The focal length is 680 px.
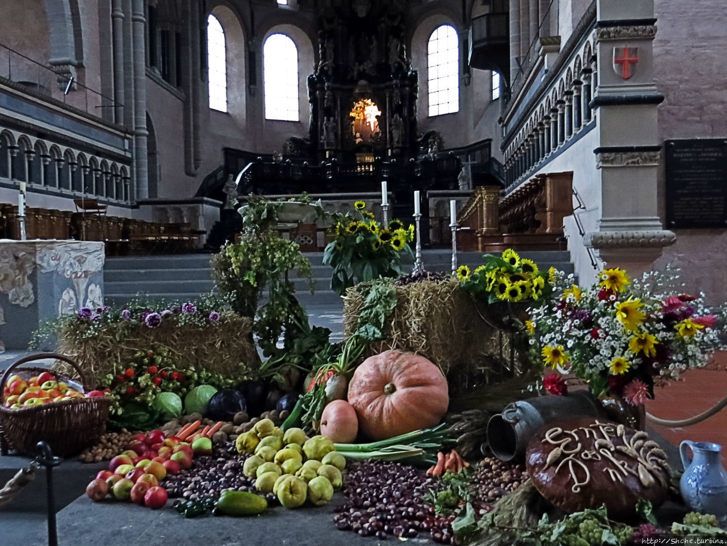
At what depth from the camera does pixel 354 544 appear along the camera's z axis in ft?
8.17

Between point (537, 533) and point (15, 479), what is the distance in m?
1.68

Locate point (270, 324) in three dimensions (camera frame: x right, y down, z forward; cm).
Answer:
(-66, 37, 483)

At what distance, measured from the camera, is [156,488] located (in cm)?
288

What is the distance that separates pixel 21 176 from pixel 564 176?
10.8 metres

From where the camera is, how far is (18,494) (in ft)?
11.0

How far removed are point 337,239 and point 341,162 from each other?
22.1m

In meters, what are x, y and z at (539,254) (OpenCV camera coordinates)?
(2.37, -0.25, 9.16)

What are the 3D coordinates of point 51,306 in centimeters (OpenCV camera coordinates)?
(-301, 33, 650)

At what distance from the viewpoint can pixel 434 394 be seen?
141 inches

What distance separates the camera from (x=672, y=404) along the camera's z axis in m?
4.56

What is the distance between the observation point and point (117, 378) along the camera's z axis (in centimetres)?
411

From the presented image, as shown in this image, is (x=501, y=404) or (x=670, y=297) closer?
(x=670, y=297)

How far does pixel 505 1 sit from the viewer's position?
24196mm

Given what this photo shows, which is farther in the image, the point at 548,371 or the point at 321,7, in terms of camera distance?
the point at 321,7

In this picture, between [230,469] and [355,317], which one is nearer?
[230,469]

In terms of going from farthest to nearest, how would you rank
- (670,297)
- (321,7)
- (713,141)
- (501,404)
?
(321,7) → (713,141) → (501,404) → (670,297)

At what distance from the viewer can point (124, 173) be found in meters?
18.8

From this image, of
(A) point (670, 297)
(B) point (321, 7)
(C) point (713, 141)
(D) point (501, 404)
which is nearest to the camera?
(A) point (670, 297)

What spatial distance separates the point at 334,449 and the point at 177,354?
1562 mm

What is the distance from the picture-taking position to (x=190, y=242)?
1711cm

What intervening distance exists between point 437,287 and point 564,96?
22.9 feet

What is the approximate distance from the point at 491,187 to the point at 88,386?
343 inches
